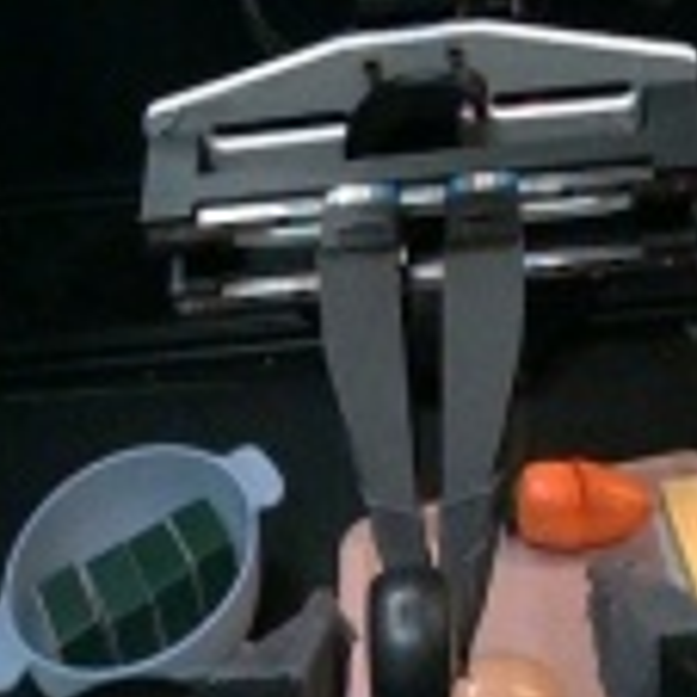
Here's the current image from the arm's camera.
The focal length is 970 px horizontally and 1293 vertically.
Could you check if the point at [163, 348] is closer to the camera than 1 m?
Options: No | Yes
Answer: Yes
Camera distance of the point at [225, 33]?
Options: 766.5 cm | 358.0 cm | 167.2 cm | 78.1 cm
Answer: 78.1 cm
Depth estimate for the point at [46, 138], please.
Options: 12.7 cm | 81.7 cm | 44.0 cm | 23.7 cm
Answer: 81.7 cm
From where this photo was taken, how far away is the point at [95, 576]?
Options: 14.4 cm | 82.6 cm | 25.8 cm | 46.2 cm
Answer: 46.2 cm
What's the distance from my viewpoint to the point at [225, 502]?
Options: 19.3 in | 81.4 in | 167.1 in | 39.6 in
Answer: 19.3 in
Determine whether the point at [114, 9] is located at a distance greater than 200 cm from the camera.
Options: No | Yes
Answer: No
